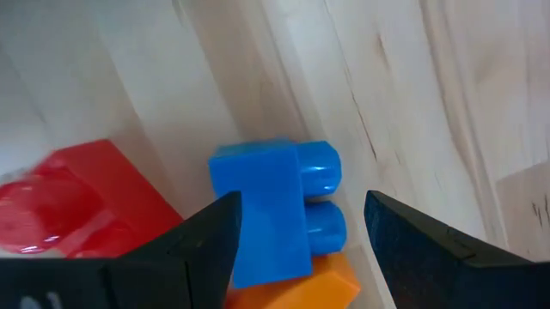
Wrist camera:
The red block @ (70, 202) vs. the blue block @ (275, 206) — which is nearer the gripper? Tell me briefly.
Closest is the blue block.
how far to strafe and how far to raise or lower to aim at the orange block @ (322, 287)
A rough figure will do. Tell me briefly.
Move the gripper 0.01 m to the right and 0.05 m down.
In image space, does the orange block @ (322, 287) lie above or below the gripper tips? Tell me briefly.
In the picture, the orange block @ (322, 287) is below the gripper tips.
